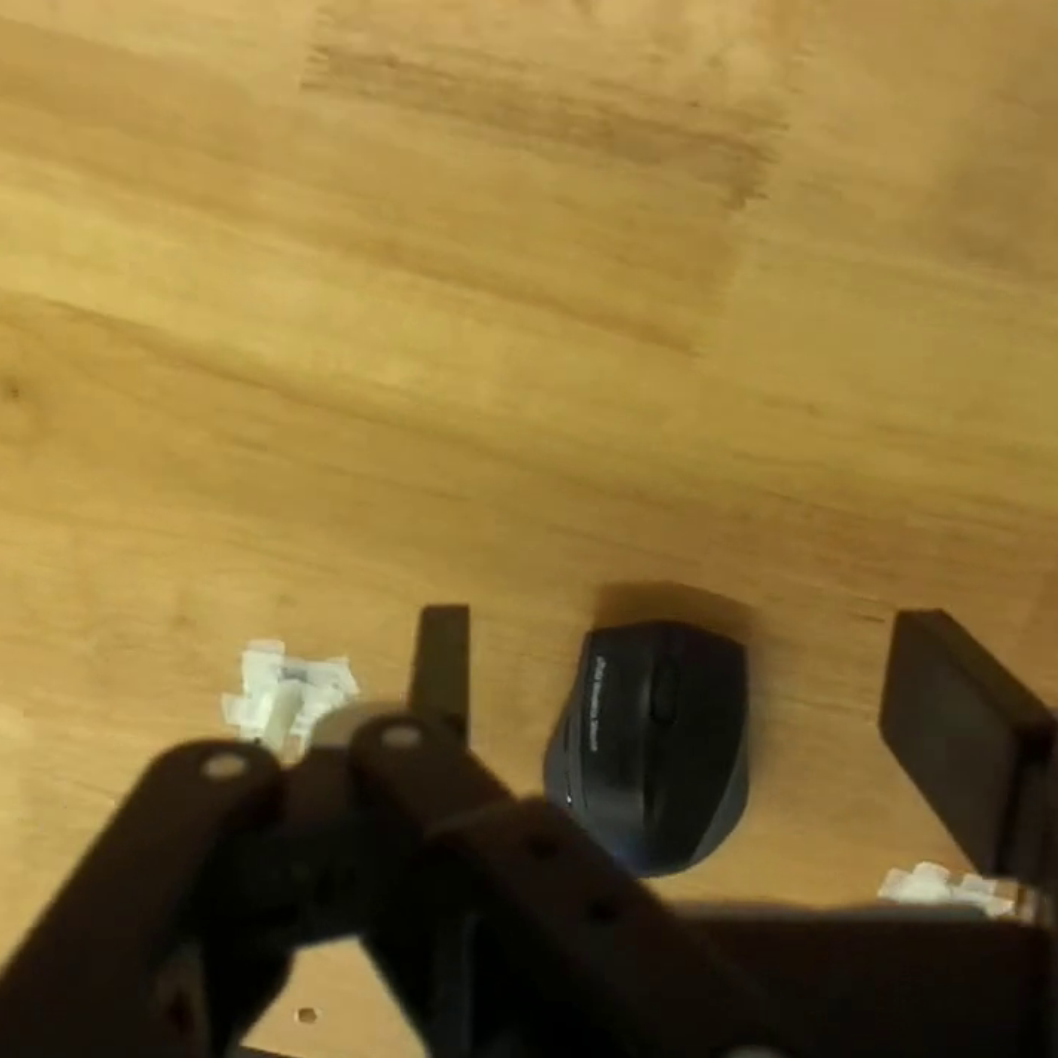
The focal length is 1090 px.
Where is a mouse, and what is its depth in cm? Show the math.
Position in the image: (656, 743)
Endpoints: (547, 746), (748, 750)
Apparent span = sqrt((748 - 547)^2 + (750 - 746)^2) = 201 px
Actual span ≈ 6.7 cm
Distance from the camera = focal length * actual span / apparent span = 1090 * 6.7 / 201 = 36.3 cm
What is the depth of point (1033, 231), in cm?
31.4
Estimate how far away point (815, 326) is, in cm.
32.8
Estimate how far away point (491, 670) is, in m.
0.380
